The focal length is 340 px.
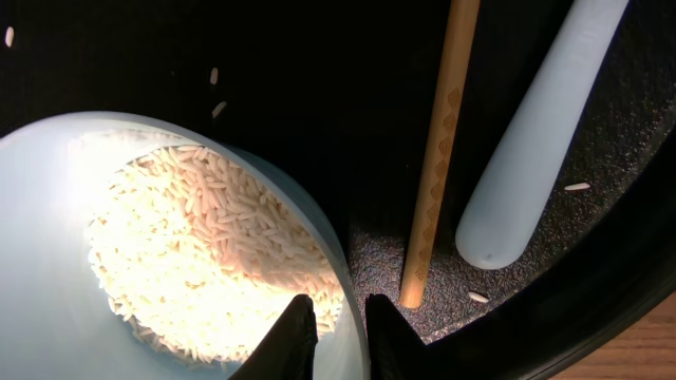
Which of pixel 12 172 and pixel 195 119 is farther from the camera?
pixel 195 119

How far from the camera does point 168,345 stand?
0.430 ft

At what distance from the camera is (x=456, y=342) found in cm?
12.3

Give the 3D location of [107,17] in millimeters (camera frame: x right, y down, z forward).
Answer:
(-79, -59, 115)

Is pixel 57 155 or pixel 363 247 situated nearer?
pixel 57 155

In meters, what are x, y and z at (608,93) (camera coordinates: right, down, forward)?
(0.077, -0.028, 0.098)

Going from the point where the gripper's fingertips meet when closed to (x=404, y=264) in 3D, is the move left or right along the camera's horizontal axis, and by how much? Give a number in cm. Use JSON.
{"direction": "right", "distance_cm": 2.3}

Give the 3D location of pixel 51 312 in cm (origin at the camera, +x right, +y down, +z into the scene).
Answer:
(-9.6, 4.0, 11.2)

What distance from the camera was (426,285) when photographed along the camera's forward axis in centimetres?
12.0

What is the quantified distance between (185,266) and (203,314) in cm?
2.0

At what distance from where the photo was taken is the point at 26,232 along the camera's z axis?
10.0cm

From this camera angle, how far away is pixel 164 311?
4.87 inches

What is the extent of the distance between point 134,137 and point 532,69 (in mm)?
118

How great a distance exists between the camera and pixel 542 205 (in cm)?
10.2

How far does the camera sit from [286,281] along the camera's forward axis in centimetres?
11.1

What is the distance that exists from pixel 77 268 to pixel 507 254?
145 millimetres

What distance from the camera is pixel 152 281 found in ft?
0.391

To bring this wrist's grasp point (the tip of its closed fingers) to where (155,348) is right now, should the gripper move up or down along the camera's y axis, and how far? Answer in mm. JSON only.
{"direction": "down", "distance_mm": 28}

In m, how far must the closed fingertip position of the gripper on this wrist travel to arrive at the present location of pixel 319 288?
0.018

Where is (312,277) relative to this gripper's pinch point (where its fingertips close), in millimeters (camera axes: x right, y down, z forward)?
(-8, -6, 15)

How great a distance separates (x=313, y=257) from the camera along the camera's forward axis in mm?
107

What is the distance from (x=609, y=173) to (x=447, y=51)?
6.2 cm

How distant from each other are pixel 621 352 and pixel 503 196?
7.8 cm

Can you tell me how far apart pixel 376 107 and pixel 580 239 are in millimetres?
78
